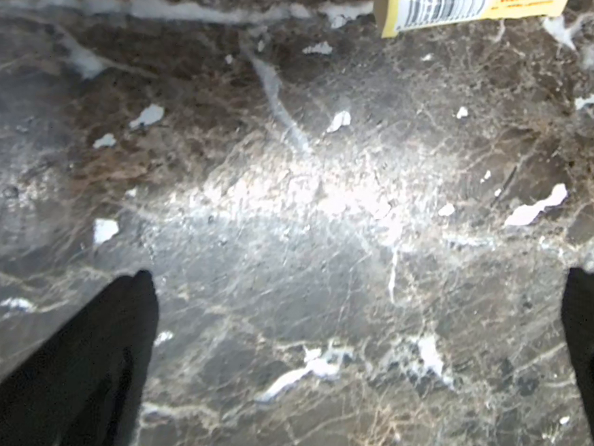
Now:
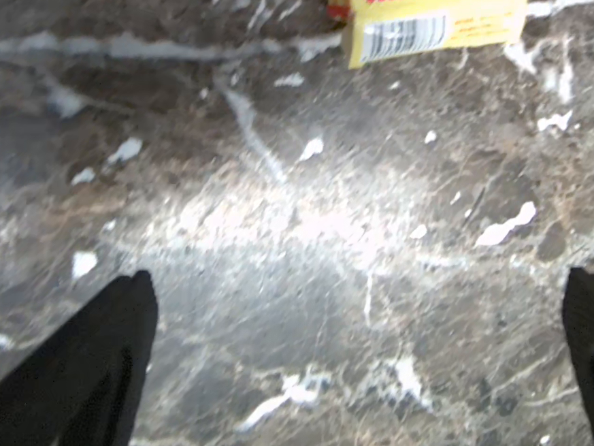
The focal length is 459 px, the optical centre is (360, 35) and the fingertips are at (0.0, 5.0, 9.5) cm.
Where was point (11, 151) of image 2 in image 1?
[31, 113]
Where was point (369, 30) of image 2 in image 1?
out of view
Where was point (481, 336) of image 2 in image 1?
[505, 317]
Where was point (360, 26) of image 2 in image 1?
out of view
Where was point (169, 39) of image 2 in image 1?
[193, 0]
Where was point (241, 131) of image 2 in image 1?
[266, 100]
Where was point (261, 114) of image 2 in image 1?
[288, 82]
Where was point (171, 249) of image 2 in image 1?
[193, 219]
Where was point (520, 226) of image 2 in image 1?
[550, 207]
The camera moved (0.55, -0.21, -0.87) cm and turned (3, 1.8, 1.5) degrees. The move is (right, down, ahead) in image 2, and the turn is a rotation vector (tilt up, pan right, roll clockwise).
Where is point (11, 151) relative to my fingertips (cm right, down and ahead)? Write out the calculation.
Match in image 1: (31, 113)
Lens distortion: small
Without the rotation = (31, 113) rotated by (-3, -1.8, -1.5) degrees = (7, 149)
Parallax in x = 7 - 11 = -4 px, too small to triangulate
Depth ~ 11.7 cm
Right of the camera ~ -8.9 cm
Down from the camera ~ 2.8 cm
Offset = (right, down, depth) - fingertips = (-8.9, 2.8, 11.7) - (0.0, 5.0, 9.5) = (-8.9, -2.2, 2.2) cm
Between the fingers? no
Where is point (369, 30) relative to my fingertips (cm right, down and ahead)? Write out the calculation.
Match in image 1: out of view, so can't triangulate
Depth ~ 13.2 cm
Right of the camera = (x - centre x) * depth / focal length = (369 - 360) * 13.2 / 459 = 0.3 cm
Down from the camera = (y - centre y) * depth / focal length = (30 - 35) * 13.2 / 459 = -0.1 cm
Offset = (right, down, depth) - fingertips = (0.3, -0.1, 13.2) - (0.0, 5.0, 9.5) = (0.3, -5.1, 3.7) cm
Between the fingers? no
